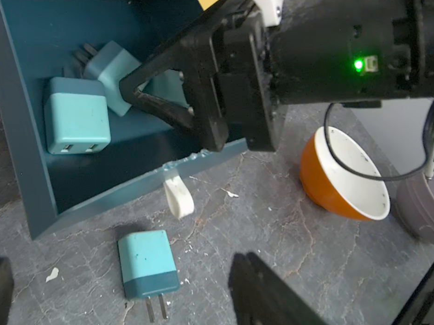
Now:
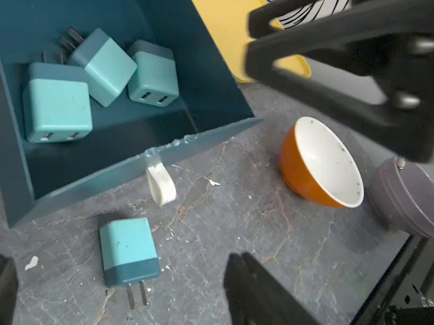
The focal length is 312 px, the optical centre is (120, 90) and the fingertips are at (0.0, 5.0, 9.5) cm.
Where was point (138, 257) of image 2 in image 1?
[157, 270]
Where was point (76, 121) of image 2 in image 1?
[95, 133]
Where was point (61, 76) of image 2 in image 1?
[81, 90]
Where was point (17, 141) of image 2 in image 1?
[39, 154]
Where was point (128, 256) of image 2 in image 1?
[147, 269]
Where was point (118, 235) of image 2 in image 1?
[136, 248]
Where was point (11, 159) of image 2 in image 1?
[34, 172]
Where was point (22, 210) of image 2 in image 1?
[45, 223]
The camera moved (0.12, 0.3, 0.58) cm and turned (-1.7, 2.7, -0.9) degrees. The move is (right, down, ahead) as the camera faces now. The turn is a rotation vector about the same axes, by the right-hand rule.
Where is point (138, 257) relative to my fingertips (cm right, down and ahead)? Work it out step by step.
Match in image 1: (157, 270)
Lens distortion: small
Corrected for the turn = (157, 270) rotated by (1.7, -2.7, 0.9) degrees = (139, 258)
Shift in x = 139 - 138 = 1 px, too small to triangulate
Depth by eye ≈ 25.1 cm
Right of the camera ≈ 1.5 cm
Down from the camera ≈ 12.6 cm
Offset = (right, down, depth) - fingertips = (1.5, 12.6, 25.1) - (0.0, 5.0, 9.5) = (1.5, 7.6, 15.6) cm
Between the fingers? no
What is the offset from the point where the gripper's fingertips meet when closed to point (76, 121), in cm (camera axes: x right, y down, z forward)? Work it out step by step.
Match in image 1: (95, 133)
Lens distortion: small
Corrected for the turn = (95, 133) rotated by (1.7, -2.7, 0.9) degrees = (80, 123)
Shift in x = 80 - 76 = 4 px, too small to triangulate
Depth by eye ≈ 20.2 cm
Right of the camera = (x - centre x) * depth / focal length = (76 - 120) * 20.2 / 312 = -2.8 cm
Down from the camera = (y - centre y) * depth / focal length = (121 - 90) * 20.2 / 312 = 2.0 cm
Offset = (right, down, depth) - fingertips = (-2.8, 2.0, 20.2) - (0.0, 5.0, 9.5) = (-2.8, -3.0, 10.7) cm
Between the fingers? no
